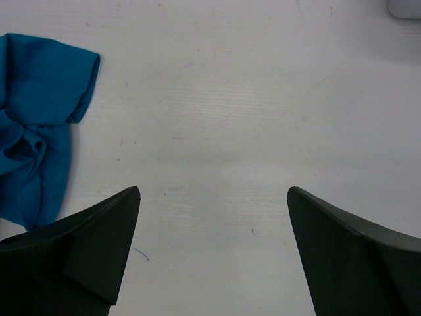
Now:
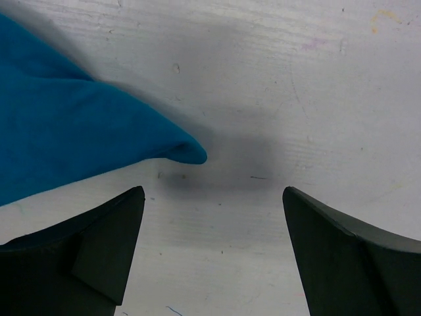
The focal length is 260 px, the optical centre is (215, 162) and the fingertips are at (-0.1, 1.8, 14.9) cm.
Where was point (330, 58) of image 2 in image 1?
[199, 70]
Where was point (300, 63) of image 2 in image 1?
[185, 74]
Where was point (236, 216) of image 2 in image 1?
[169, 166]
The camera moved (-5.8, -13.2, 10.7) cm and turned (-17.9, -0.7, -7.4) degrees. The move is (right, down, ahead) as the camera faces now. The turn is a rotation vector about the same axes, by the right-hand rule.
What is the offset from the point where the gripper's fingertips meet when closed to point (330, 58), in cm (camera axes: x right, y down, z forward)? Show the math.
Match in image 1: (199, 70)
Lens distortion: small
Corrected for the turn = (199, 70) rotated by (17.9, 0.7, 7.4) degrees = (220, -38)
Shift in x = 220 - 330 = -110 px
Pixels from centre = 220 - 215 = 5 px
Depth = (focal length * move right - pixels from centre * move ahead) / shift = (260 * (-5.8) - 5 * 10.7) / (-110) = (-1508 - 53.5) / (-110) = -1561.5 / (-110) = 14.2 cm
Right of the camera = (x - centre x) * depth / focal length = (330 - 215) * 14.2 / 260 = 6.3 cm
Down from the camera = (y - centre y) * depth / focal length = (58 - 162) * 14.2 / 260 = -5.7 cm
From the fingertips = (right, down, depth) - fingertips = (6.3, -5.7, 14.2) - (-0.1, 1.8, 14.9) = (6.4, -7.5, -0.7) cm
Between the fingers? no
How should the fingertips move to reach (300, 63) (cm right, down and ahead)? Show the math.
Match in image 1: (185, 74)
Lens distortion: small
Corrected for the turn = (185, 74) rotated by (17.9, 0.7, 7.4) degrees = (203, -34)
Shift in x = 203 - 300 = -97 px
Pixels from centre = 203 - 215 = -12 px
Depth = (focal length * move right - pixels from centre * move ahead) / shift = (260 * (-5.8) - (-12) * 10.7) / (-97) = (-1508 - (-128.4)) / (-97) = -1379.6 / (-97) = 14.2 cm
Right of the camera = (x - centre x) * depth / focal length = (300 - 215) * 14.2 / 260 = 4.6 cm
Down from the camera = (y - centre y) * depth / focal length = (63 - 162) * 14.2 / 260 = -5.4 cm
From the fingertips = (right, down, depth) - fingertips = (4.6, -5.4, 14.2) - (-0.1, 1.8, 14.9) = (4.7, -7.2, -0.7) cm
Between the fingers? no
